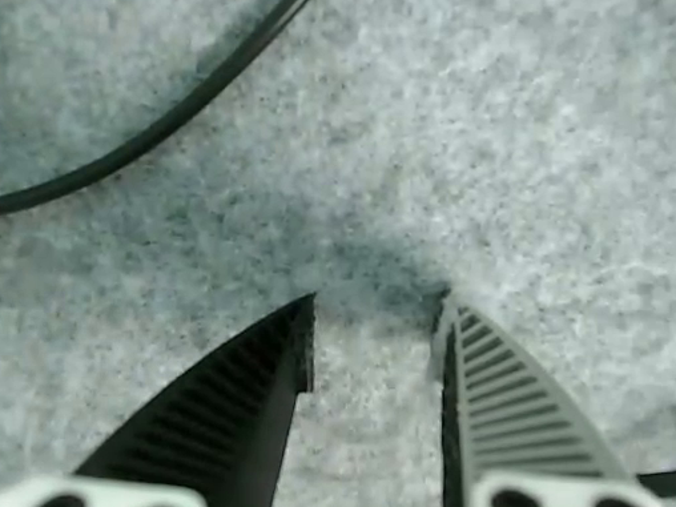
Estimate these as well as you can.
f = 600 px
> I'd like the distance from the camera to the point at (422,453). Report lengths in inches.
4.9 in
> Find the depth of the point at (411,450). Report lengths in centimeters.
12.6 cm
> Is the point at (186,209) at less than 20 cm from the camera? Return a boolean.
true
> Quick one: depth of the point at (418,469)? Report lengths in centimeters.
12.7 cm
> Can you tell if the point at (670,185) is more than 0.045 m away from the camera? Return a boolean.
true
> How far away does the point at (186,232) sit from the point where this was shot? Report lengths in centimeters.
10.7 cm
